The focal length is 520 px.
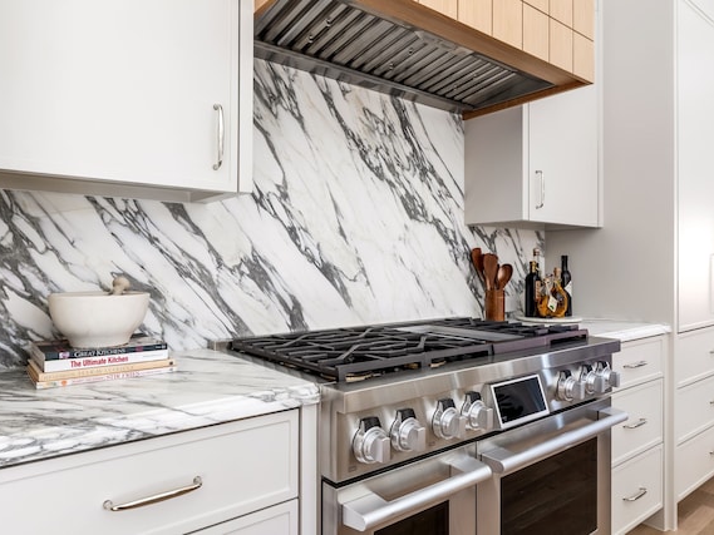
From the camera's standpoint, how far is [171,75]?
3.87 feet

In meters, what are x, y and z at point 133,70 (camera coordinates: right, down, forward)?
(-0.49, -0.43, 1.13)

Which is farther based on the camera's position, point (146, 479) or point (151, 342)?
point (151, 342)

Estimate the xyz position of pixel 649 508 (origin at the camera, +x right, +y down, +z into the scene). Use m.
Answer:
(1.21, 1.00, 2.13)

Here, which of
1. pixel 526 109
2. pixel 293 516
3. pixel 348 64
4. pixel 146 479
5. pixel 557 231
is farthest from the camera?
pixel 557 231

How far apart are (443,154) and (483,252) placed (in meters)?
0.50

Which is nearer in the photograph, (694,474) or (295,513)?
(295,513)

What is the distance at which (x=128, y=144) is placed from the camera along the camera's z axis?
113 centimetres

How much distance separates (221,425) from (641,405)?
1.79 meters

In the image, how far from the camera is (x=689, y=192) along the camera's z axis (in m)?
2.31

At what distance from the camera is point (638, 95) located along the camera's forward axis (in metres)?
2.33

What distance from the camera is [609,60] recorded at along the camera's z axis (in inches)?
95.9

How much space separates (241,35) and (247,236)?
1.99ft

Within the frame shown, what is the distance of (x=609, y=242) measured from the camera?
2.44 m

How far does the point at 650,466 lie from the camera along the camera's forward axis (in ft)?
6.97

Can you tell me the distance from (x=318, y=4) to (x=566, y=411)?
137cm

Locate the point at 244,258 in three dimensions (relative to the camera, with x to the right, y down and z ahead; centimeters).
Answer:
(-36, -3, 165)

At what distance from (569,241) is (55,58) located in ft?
7.59

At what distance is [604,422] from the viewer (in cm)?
160

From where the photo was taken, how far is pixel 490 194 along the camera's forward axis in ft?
7.36

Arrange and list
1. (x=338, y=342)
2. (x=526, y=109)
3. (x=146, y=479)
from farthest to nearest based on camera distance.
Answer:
(x=526, y=109), (x=338, y=342), (x=146, y=479)

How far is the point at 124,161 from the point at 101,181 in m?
0.07

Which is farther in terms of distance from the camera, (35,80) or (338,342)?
(338,342)
